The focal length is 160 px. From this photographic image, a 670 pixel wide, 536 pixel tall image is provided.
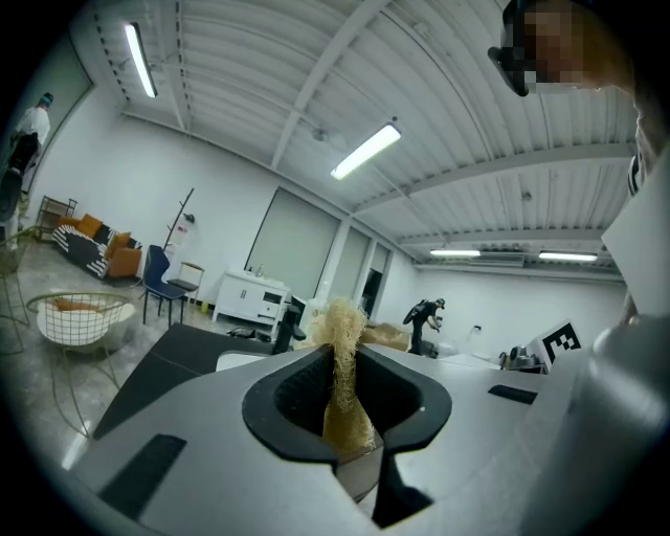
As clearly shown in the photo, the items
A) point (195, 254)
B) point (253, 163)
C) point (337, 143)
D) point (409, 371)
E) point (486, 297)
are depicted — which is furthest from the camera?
point (486, 297)

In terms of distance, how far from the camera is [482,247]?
316.0 centimetres

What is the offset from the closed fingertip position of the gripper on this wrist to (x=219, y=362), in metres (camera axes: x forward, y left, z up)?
(0.255, 0.370, -0.232)

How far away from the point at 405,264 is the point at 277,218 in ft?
12.97

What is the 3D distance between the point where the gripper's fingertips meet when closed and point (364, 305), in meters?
4.50

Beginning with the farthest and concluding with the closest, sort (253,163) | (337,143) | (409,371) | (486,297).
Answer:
1. (486,297)
2. (253,163)
3. (337,143)
4. (409,371)

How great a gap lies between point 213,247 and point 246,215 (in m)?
0.86

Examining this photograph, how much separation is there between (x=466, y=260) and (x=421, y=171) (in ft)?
10.38

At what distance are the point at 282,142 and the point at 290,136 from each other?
19.4 cm

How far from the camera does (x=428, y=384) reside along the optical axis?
0.05m

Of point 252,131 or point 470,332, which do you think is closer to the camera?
point 252,131

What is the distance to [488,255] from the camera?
10.396ft

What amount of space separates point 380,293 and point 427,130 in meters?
3.92

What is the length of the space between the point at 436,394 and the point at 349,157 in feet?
7.49

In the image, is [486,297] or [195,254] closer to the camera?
[195,254]

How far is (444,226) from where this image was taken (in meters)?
3.10

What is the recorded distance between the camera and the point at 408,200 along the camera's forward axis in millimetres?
2436

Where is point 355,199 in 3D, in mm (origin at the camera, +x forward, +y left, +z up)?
(3385, -340, 1535)

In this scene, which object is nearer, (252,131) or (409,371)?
(409,371)

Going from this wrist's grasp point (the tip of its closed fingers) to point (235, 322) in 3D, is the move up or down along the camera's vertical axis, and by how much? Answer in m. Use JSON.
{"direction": "down", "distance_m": 0.843}

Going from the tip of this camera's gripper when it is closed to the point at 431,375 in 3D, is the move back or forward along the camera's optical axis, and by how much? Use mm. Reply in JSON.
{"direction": "back", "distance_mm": 51}

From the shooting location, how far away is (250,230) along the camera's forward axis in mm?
2751

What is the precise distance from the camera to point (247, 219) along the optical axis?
270.1cm

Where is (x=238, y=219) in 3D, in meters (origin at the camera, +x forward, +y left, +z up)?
(2.597, 1.902, 0.905)

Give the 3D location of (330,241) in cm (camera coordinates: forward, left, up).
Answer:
(375.0, 23.7, 63.3)

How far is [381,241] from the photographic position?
14.628ft

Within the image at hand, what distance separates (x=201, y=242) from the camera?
223.9 cm
